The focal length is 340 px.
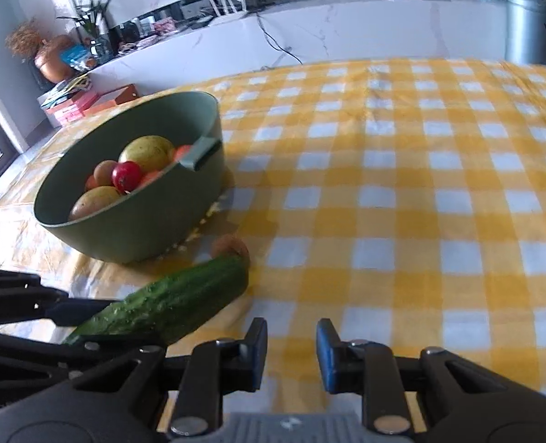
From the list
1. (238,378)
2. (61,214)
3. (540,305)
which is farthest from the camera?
(61,214)

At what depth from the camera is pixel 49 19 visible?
181.5 centimetres

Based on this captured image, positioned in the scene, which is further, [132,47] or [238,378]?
[132,47]

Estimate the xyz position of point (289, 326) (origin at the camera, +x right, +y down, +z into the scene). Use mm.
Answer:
(10, 67, 213)

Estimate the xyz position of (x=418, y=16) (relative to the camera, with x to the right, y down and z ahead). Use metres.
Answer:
(0.663, -0.984, 1.311)

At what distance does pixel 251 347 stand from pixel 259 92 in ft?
1.47

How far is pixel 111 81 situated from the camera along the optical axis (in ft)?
6.31

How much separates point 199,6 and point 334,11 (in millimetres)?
841

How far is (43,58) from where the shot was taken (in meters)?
1.79

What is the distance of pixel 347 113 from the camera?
0.38 metres

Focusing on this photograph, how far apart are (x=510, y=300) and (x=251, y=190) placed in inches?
9.31

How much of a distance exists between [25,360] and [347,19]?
1.73m

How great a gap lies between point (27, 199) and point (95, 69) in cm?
183.9

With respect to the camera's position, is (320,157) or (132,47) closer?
(320,157)

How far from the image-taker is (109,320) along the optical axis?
0.554 feet

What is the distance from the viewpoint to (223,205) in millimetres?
316

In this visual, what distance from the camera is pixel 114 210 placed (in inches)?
8.59

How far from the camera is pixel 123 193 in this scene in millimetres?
300

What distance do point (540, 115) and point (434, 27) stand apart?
1.37m

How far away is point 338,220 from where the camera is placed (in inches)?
10.49

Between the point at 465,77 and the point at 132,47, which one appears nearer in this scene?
the point at 465,77

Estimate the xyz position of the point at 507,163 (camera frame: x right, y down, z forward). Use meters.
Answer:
(0.216, -0.058, 0.265)

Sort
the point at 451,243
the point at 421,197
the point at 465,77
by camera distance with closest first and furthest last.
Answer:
1. the point at 451,243
2. the point at 421,197
3. the point at 465,77
